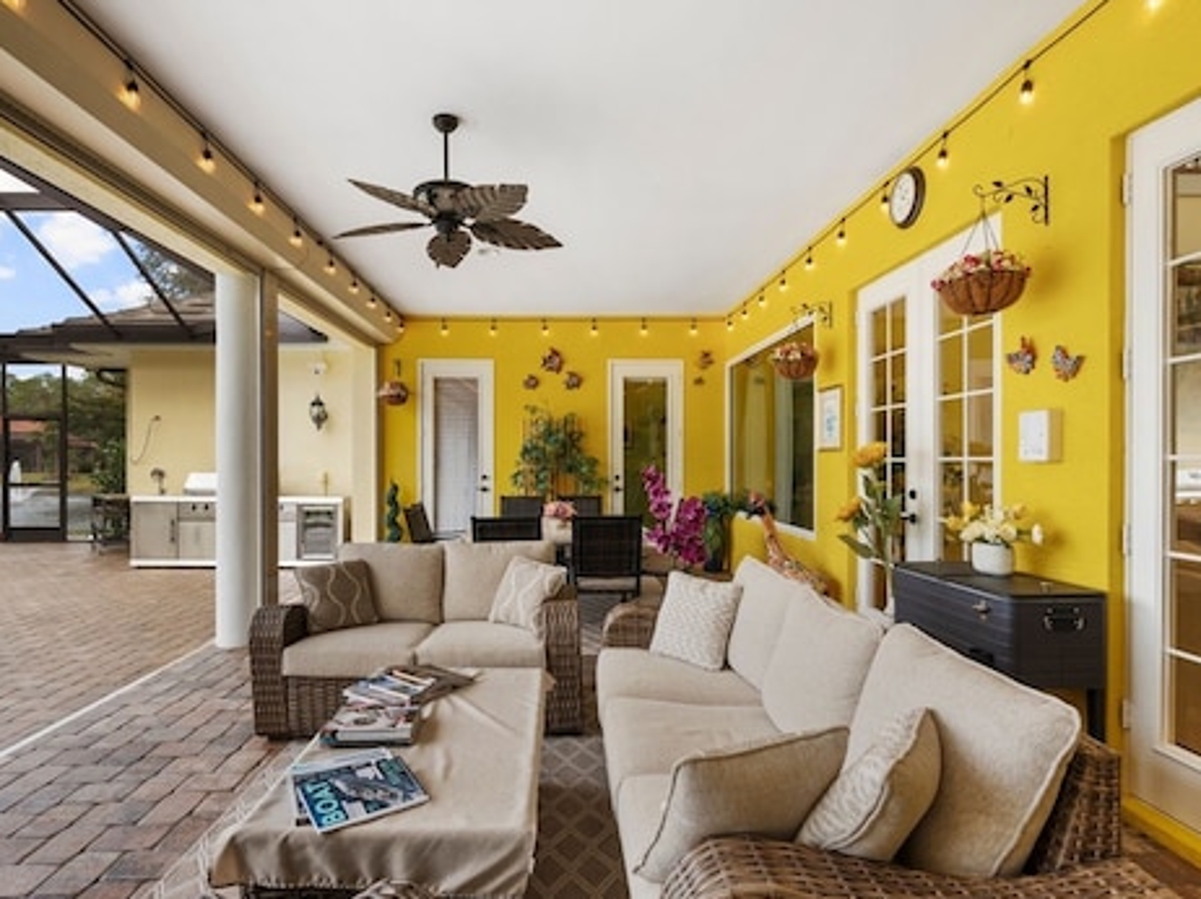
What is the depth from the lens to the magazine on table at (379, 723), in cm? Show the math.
Edge pixels: (322, 726), (421, 726)
Physical size across the line of sight ≈ 32.8 cm
Size in pixels = 421 − 322 = 99 px
Focal length ≈ 640 px
Depth = focal length × physical size / size in pixels = 640 × 32.8 / 99 = 212.0 cm
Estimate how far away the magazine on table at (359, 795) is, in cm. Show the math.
Edge pixels: (296, 820), (424, 787)
Physical size across the line of sight ≈ 36.3 cm
Size in pixels = √((424 − 296)² + (820 − 787)²) = 132 px
Depth = focal length × physical size / size in pixels = 640 × 36.3 / 132 = 176.0 cm
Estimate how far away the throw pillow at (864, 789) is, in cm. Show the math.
Edge pixels: (932, 712), (829, 851)
Physical size across the line of sight ≈ 32.5 cm
Size in pixels = √((932 − 829)² + (851 − 712)²) = 173 px
Depth = focal length × physical size / size in pixels = 640 × 32.5 / 173 = 120.2 cm
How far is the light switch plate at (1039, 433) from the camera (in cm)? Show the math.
Edge pixels: (1039, 409), (1039, 464)
Physical size across the line of sight ≈ 23.2 cm
Size in pixels = 464 − 409 = 55 px
Depth = focal length × physical size / size in pixels = 640 × 23.2 / 55 = 270.0 cm
